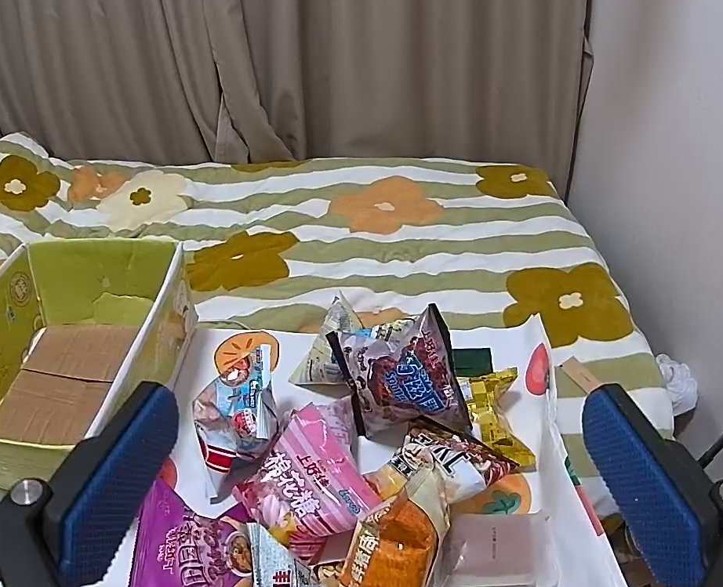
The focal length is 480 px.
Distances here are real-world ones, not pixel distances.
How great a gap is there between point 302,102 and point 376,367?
48.59 inches

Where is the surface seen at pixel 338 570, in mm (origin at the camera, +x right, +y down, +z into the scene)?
(-18, 205, 312)

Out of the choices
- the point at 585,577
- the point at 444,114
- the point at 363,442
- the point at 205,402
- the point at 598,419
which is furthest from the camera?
the point at 444,114

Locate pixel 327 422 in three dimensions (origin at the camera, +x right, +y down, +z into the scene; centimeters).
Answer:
(-3.1, 11.5, 41.8)

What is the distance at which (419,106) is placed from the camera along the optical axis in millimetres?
1472

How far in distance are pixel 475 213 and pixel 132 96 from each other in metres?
1.22

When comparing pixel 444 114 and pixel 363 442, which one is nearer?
pixel 363 442

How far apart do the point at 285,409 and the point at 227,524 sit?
0.617ft

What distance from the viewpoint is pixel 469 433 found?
41.4cm

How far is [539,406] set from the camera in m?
0.48

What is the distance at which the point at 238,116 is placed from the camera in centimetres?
142.8

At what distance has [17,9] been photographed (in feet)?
3.70

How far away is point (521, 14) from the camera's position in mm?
1224

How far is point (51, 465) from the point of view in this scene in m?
0.32

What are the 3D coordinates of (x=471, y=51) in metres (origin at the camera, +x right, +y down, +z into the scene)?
(0.344, -0.752, 1.341)

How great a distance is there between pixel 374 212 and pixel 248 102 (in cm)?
57.1

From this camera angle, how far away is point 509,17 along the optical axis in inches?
49.63

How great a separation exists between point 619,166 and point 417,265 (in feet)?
2.12

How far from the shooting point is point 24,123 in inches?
55.40

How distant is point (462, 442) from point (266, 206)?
3.250 ft

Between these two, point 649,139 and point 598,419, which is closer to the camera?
point 598,419

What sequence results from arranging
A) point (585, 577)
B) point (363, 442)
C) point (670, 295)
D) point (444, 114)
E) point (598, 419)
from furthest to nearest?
point (444, 114) → point (670, 295) → point (363, 442) → point (585, 577) → point (598, 419)

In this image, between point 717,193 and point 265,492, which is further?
point 717,193
